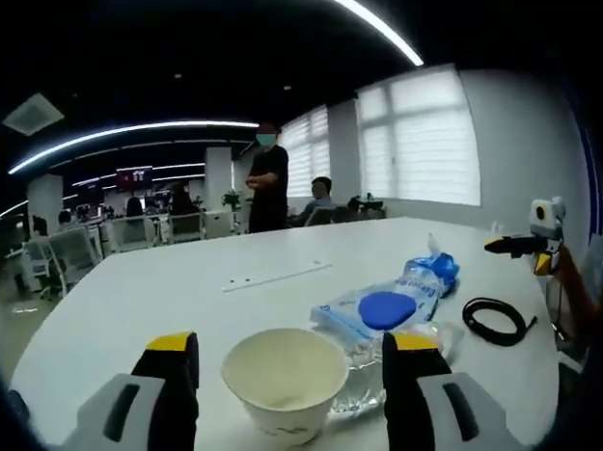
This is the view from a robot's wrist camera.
distance from the crumpled blue bag at x=436, y=271 to the blue disc at x=386, y=306 is roughly 15.1 cm
distance from the surface at x=412, y=157 to the thin white strip at x=275, y=276 is roughly 249.1 cm
Straight-line distance, the surface at x=205, y=221 to the white table at x=183, y=285: 280.6 cm.
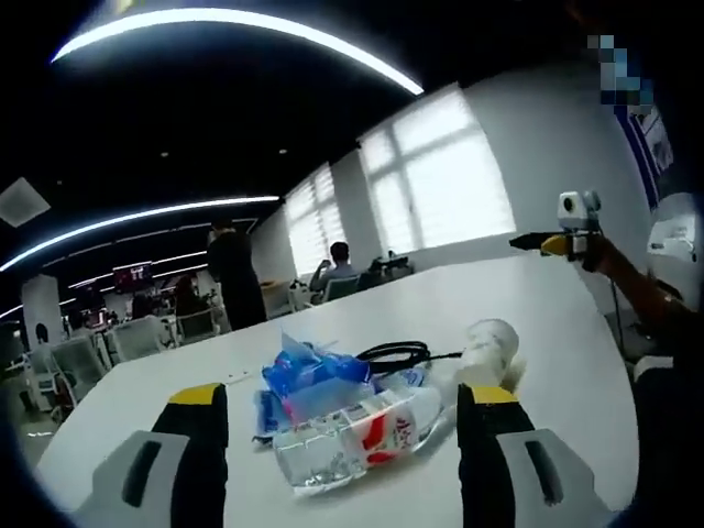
distance from the surface at x=380, y=161 to the bottle at x=356, y=437 is roughly 316.1 cm
distance from the surface at x=327, y=459 to the surface at x=471, y=367 is roughly 15.8 cm
Straight-line distance, the surface at x=396, y=345 to the surface at x=330, y=186: 361.0 cm.
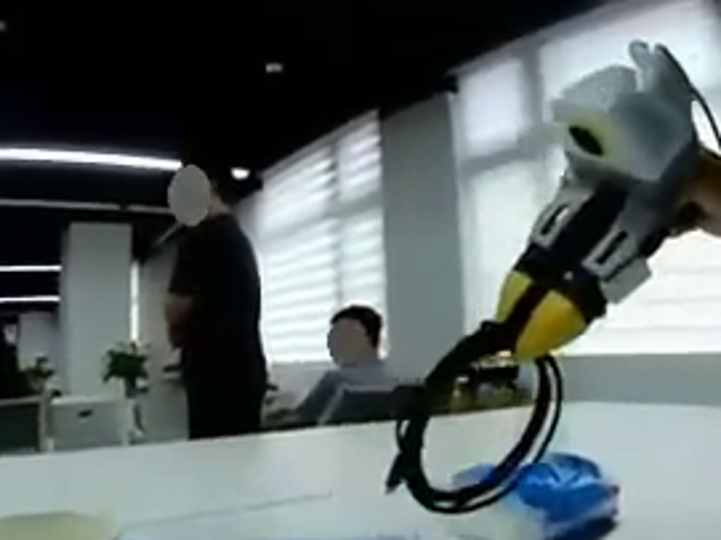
distance from the surface at x=623, y=264 to the surface at x=610, y=41 is roughly 276.3 cm
distance from the surface at x=259, y=464 to the surface at x=397, y=147 is roughly 317.1 cm
Straight-line distance, the surface at x=142, y=408 to the surface at x=514, y=41: 308.1 cm.
